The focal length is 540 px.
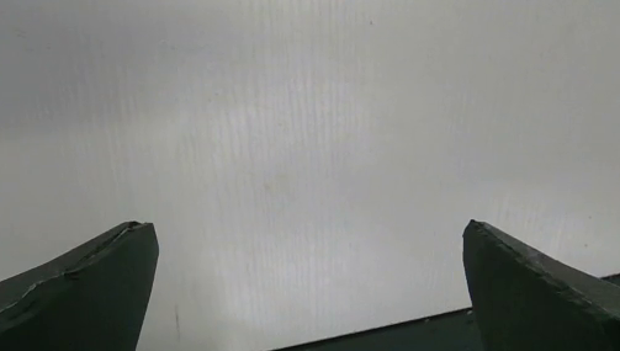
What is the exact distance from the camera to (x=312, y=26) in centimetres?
29.0

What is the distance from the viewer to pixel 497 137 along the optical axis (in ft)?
1.20

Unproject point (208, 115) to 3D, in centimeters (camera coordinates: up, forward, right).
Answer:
(3.5, 29.7, -5.8)

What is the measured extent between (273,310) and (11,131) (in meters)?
0.21

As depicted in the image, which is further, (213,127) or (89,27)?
(213,127)

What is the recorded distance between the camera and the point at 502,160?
377 millimetres

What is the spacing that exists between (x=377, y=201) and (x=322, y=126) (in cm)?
7.4

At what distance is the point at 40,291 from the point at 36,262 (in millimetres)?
252

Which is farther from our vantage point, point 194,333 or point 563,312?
point 194,333

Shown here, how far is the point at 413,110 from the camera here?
1.102 feet

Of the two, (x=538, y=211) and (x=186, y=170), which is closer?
(x=186, y=170)

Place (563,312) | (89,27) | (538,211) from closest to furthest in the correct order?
(563,312) < (89,27) < (538,211)

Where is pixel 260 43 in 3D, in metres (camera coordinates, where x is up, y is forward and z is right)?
(0.073, 0.286, -0.027)

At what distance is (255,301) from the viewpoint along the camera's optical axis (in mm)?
374

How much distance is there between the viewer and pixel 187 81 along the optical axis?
28.5 centimetres

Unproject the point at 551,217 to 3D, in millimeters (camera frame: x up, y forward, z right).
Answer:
(-33, 420, 193)

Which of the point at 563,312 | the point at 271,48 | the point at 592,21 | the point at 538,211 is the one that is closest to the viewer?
the point at 563,312

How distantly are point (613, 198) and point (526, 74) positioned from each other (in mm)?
161

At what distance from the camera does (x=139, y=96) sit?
0.28 metres

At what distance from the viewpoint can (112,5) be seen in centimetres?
25.5

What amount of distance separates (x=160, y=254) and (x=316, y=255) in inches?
4.13

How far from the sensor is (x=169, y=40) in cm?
27.1
